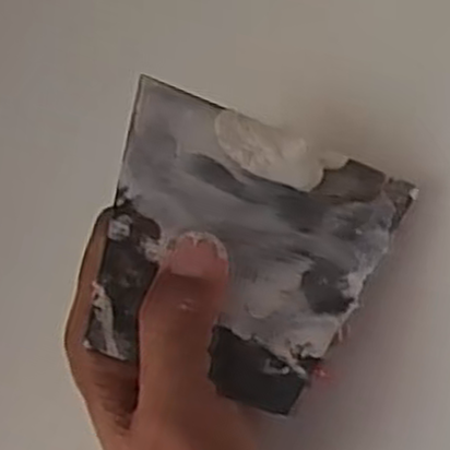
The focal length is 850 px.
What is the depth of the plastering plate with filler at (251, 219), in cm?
31.3
